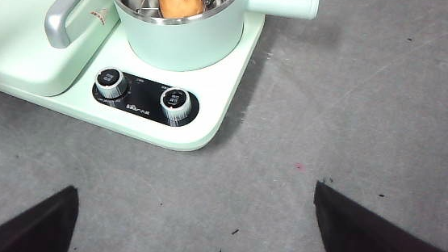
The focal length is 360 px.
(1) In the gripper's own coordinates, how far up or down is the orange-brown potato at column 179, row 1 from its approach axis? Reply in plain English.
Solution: The up/down offset of the orange-brown potato at column 179, row 1 from the tool axis, in the gripper's own frame, is 0.038 m up.
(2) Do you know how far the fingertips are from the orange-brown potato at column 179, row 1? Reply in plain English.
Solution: The distance from the fingertips to the orange-brown potato at column 179, row 1 is 0.317 m.
